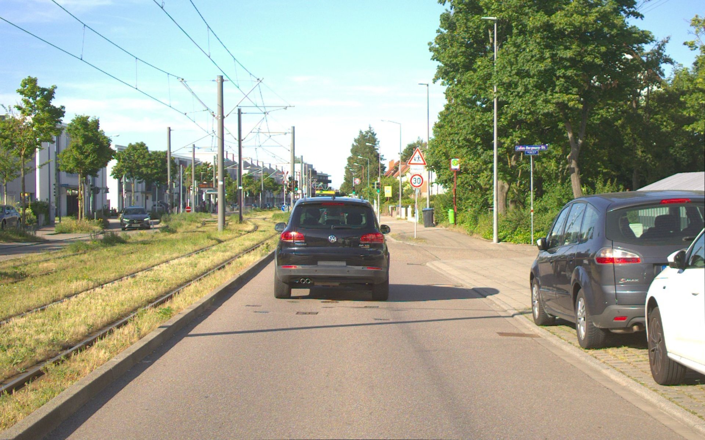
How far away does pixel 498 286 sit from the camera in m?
24.3

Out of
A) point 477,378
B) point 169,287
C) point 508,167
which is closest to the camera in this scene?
point 477,378

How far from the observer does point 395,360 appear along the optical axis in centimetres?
1249

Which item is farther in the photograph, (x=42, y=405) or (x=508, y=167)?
(x=508, y=167)

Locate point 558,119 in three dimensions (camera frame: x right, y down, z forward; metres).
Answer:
(8.88, -4.08, 53.58)

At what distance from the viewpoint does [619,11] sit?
145 ft

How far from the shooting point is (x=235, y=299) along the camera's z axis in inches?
783

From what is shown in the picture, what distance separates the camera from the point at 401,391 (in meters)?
10.4

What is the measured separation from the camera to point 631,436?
8.45m

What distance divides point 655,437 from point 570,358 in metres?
4.54

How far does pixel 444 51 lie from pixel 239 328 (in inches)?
1480

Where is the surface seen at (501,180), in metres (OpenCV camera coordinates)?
(7.25, -1.68, 60.17)

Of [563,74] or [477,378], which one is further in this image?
[563,74]

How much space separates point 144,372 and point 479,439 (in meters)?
4.09

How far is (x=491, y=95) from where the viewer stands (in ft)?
163

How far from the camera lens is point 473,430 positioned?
28.6 ft

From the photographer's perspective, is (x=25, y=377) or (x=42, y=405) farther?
(x=25, y=377)

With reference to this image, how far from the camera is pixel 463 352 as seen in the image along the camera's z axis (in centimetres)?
1333

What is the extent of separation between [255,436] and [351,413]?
1.12 meters

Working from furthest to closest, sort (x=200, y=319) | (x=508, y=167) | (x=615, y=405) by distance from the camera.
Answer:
(x=508, y=167) > (x=200, y=319) > (x=615, y=405)

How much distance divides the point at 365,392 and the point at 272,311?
25.1ft

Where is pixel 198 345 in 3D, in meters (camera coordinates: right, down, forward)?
(-1.64, 1.40, 13.61)

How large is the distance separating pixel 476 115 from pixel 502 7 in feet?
14.4
